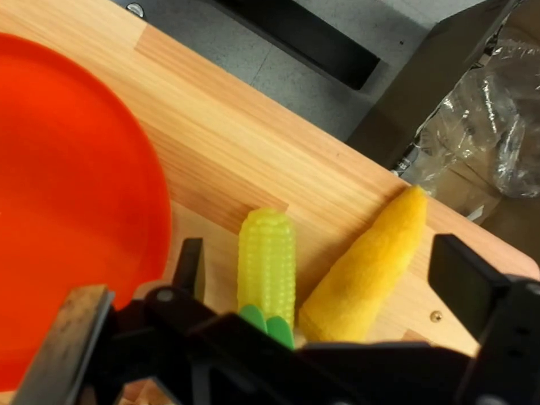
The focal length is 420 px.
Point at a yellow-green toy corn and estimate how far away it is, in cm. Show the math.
Location: (266, 261)
Edges: (237, 277), (295, 278)
Span in the image = √((295 − 237)² + (278 − 277)²) = 58 px
Real span ≈ 3.2 cm
Distance from the camera = focal length × real span / span in the image = 420 × 3.2 / 58 = 23.2 cm
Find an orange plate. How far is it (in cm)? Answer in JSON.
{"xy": [15, 171], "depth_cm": 22.8}
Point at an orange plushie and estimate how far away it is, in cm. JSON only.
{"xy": [368, 273], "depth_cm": 23.4}
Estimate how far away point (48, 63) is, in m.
0.21
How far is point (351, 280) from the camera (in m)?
0.23
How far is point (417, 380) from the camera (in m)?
0.08
